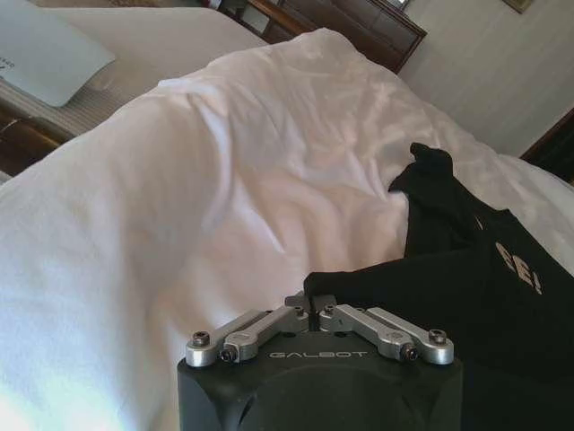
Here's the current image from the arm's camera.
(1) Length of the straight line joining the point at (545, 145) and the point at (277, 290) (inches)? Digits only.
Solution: 152.3
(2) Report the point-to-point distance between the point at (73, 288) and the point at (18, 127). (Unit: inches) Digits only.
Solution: 7.7
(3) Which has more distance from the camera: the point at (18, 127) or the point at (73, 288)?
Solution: point at (18, 127)
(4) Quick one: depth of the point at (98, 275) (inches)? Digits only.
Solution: 6.7
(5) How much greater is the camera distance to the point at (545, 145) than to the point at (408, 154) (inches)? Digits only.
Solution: 99.9
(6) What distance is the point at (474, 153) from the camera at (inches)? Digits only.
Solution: 46.0
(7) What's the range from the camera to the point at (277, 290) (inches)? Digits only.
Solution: 11.1
